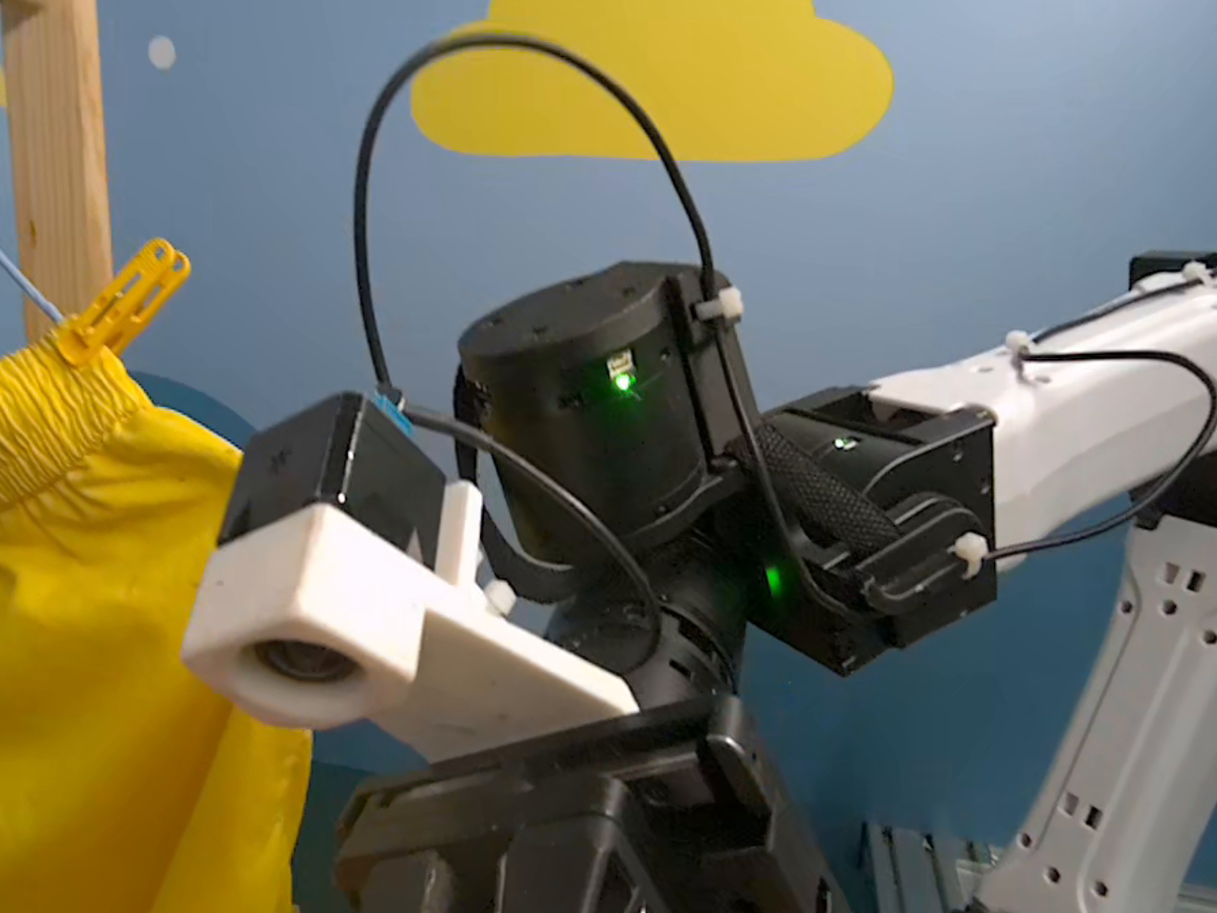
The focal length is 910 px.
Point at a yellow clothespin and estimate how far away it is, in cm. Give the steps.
Position in the image: (113, 319)
Endpoints: (67, 360), (181, 253)
Span in the image = sqrt((181 - 67)^2 + (360 - 253)^2) = 156 px
Physical span ≈ 5.8 cm
Distance from the camera = focal length * physical span / span in the image = 910 * 5.8 / 156 = 33.8 cm
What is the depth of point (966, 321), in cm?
63.8
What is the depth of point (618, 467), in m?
0.238
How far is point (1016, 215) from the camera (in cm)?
61.7
